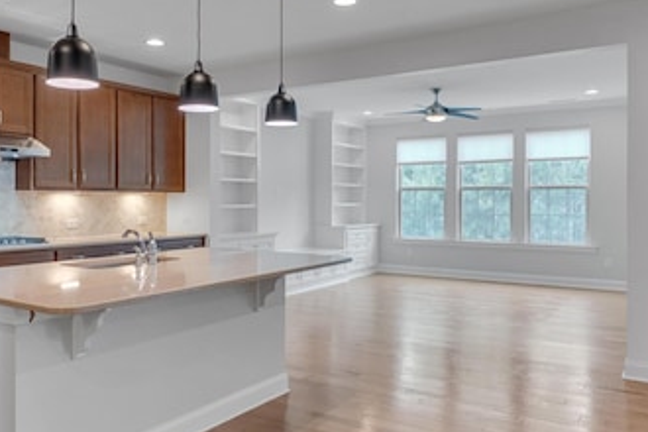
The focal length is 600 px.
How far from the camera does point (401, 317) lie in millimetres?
6730

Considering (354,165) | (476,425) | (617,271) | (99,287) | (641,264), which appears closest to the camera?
(99,287)

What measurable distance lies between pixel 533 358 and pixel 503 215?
5.03 metres

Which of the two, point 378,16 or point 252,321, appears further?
point 378,16

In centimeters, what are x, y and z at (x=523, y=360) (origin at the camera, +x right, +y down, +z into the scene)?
(160, 117, 502)

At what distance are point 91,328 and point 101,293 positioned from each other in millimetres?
280

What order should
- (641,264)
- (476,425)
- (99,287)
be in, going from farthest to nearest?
1. (641,264)
2. (476,425)
3. (99,287)

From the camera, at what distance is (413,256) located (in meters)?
10.6

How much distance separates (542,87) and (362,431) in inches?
219

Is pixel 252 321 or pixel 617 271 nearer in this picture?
pixel 252 321

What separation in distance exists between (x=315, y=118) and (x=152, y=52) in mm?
4558

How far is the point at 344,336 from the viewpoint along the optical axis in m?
5.75

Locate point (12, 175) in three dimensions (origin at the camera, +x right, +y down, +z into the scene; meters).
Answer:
(-2.87, -0.37, 5.26)

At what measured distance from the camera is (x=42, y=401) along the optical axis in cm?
247

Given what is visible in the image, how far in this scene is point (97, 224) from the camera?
20.2ft

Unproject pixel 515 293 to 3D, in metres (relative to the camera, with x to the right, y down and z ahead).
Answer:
(2.63, 1.08, 8.56)

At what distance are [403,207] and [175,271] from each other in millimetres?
7890

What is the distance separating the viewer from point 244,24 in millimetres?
4847

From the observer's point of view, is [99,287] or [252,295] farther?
[252,295]

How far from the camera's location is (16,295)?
2295mm

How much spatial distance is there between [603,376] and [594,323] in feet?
6.92

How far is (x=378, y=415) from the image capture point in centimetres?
367

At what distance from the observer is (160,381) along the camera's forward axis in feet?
10.1
